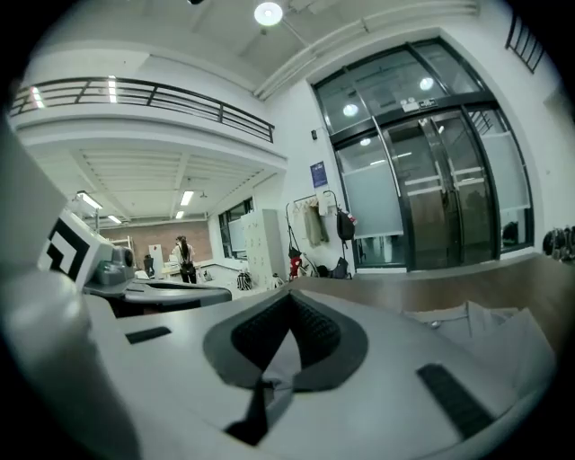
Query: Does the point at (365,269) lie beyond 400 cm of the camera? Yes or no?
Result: no
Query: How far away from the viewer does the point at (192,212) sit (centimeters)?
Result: I'd estimate 569.1 cm.
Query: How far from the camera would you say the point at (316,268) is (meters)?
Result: Estimated at 2.285 m.
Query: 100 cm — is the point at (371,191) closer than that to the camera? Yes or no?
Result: no
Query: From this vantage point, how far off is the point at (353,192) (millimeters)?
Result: Its depth is about 2283 mm.
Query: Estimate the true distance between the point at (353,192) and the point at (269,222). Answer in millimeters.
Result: 1800 mm
